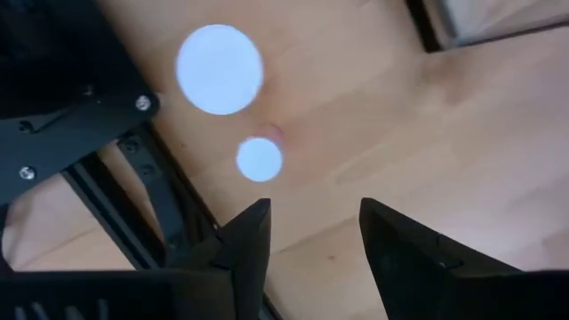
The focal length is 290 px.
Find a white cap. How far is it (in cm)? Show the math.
Location: (220, 61)
Edges: (219, 25), (219, 114)
Apparent size = 114 − 25 = 89 px
True size ≈ 4.4 cm
Depth = focal length × true size ÷ apparent size = 290 × 4.4 ÷ 89 = 14.3 cm
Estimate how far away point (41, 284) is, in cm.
3.6
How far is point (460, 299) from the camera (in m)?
0.051
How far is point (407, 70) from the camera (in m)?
0.207
